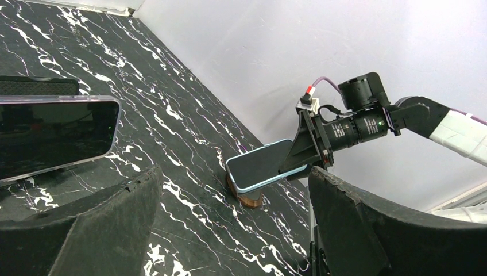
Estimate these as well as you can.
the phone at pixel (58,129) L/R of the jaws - left
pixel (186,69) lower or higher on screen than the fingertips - higher
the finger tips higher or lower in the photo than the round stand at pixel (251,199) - higher
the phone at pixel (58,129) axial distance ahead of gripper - 0.07 metres
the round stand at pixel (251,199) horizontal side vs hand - right
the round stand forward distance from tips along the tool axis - 0.14 metres
